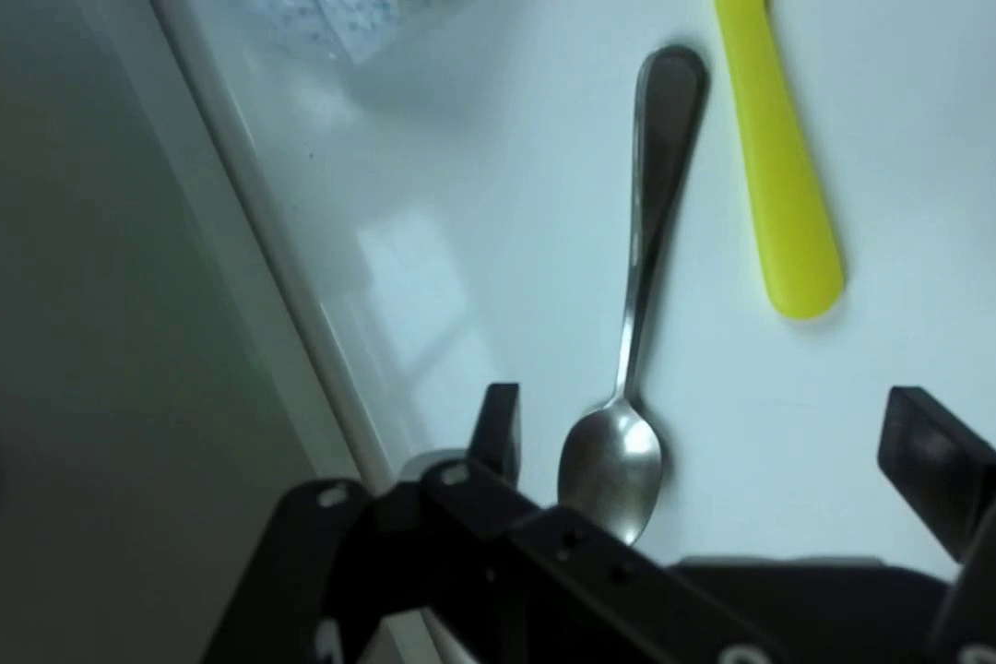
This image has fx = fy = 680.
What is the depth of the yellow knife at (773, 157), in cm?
18.7
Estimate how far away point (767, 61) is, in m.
0.19
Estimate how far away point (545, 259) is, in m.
0.22
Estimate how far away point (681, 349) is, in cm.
22.2
